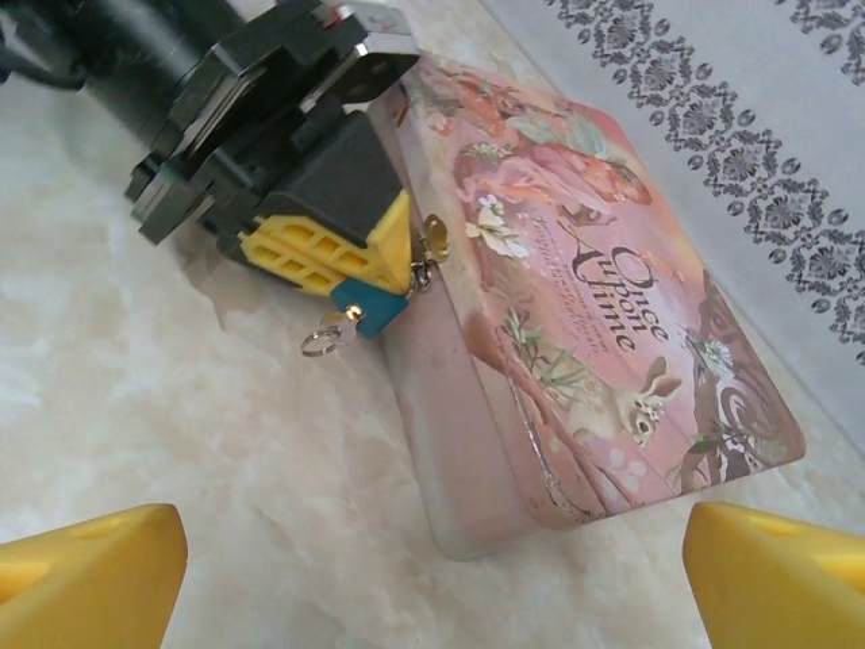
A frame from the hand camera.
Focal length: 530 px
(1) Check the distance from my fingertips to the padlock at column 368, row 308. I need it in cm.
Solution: 13.8 cm
